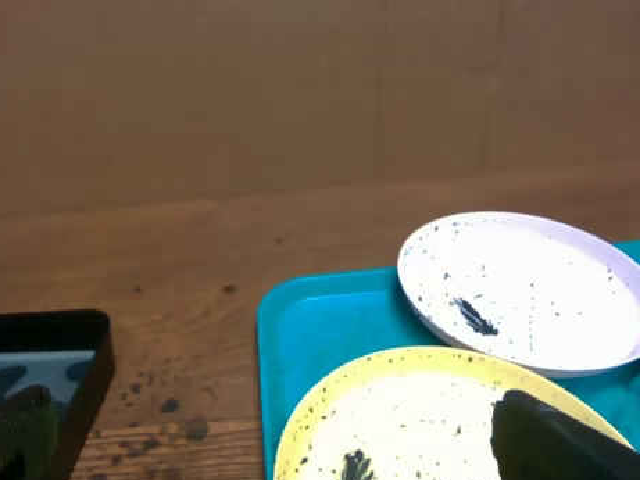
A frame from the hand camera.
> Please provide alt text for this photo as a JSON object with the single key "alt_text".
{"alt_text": "Two speckled dishes and a blue tray on a wooden surface, with part of a black container at the left."}
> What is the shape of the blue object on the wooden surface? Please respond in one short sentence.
It appears rectangular with rounded corners.
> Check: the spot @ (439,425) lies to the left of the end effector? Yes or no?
no
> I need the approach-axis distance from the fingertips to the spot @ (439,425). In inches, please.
5.1 inches
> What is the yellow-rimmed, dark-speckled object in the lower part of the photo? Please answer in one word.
Plate
